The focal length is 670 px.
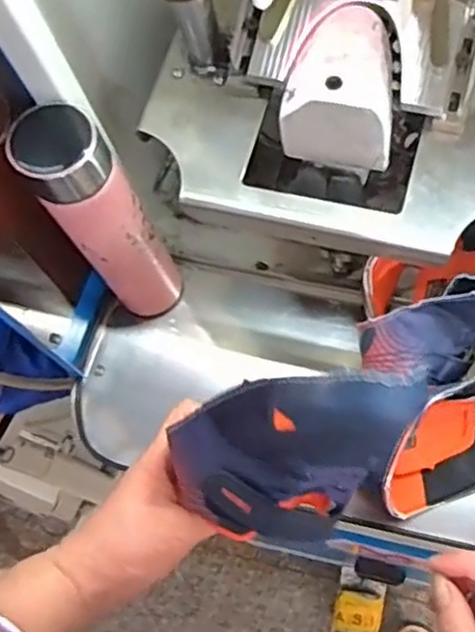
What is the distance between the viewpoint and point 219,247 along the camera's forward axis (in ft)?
2.333

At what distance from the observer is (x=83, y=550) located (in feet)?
1.293

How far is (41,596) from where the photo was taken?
393 mm

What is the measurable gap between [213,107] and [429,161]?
0.181 meters

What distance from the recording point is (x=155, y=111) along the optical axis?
572 mm

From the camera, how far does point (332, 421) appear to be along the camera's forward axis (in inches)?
12.55

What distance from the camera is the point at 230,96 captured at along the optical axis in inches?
22.56

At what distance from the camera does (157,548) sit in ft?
1.307

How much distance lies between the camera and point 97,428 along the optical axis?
0.658 metres

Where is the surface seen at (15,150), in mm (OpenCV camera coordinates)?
(-149, -112, 520)

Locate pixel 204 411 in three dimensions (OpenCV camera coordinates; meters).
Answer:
(-0.016, 0.055, 0.373)

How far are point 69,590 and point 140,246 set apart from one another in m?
0.300

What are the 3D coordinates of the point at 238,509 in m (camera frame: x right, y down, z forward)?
(0.002, 0.110, 0.369)

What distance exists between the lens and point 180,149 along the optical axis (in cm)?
55.9

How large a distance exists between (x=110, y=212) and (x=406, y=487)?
0.334 meters

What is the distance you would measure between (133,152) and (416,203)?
12.38 inches
